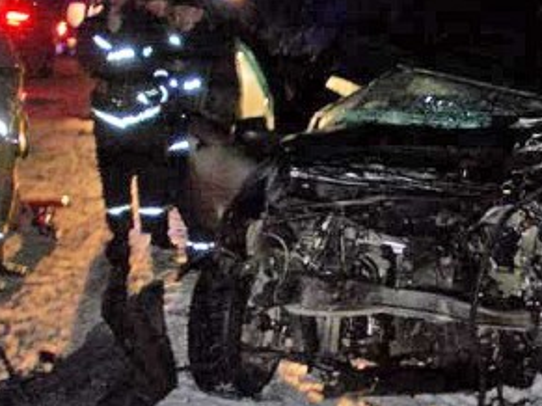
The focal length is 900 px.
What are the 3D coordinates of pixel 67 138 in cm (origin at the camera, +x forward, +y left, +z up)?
(1003, 218, 70)

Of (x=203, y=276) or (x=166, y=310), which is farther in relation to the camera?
(x=166, y=310)

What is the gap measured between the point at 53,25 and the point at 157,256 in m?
8.49

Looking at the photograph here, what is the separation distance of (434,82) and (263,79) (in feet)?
5.03

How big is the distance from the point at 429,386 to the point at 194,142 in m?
2.60

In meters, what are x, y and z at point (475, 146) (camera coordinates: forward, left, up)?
(4.04, -0.94, 0.26)

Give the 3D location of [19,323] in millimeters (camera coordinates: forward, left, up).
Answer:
(5244, 1407, -678)

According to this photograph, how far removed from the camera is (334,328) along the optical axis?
3.98m

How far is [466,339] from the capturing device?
3923 millimetres

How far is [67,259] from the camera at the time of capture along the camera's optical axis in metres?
6.36

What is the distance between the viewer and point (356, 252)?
12.7 ft

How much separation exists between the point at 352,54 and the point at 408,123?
6.78 ft

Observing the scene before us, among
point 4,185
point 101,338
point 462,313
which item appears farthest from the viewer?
point 4,185

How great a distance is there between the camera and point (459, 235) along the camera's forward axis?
380cm

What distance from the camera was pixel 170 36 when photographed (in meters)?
5.88

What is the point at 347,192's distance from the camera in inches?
151

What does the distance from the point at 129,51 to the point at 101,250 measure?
1.57m

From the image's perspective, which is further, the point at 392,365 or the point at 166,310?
the point at 166,310

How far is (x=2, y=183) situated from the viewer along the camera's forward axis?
588 cm

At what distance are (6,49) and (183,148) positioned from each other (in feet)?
4.37

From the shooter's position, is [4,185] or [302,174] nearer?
[302,174]

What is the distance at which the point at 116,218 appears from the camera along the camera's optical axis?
19.2 feet

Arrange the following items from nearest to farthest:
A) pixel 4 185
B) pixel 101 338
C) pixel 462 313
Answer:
pixel 462 313 < pixel 101 338 < pixel 4 185
